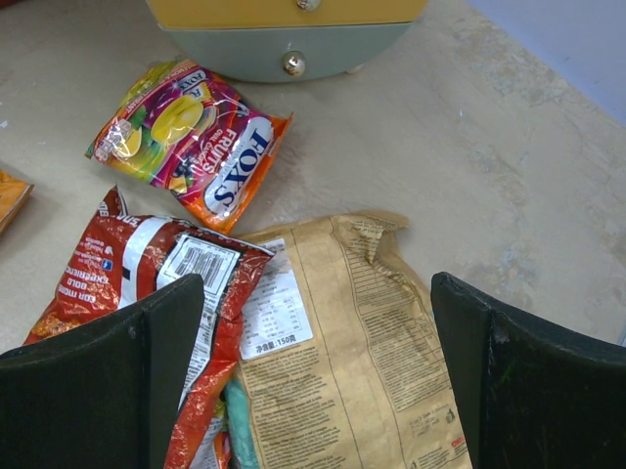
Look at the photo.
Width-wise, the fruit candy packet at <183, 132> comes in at 14cm.
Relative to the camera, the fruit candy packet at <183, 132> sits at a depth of 34cm.
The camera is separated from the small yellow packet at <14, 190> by 32cm.
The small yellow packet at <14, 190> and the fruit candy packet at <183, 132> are 15cm apart.
